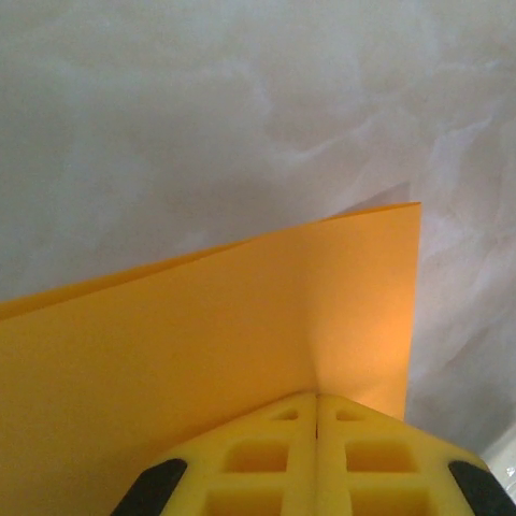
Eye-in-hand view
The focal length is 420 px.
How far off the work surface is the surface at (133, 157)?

0.0 cm

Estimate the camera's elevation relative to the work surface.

6.1 cm

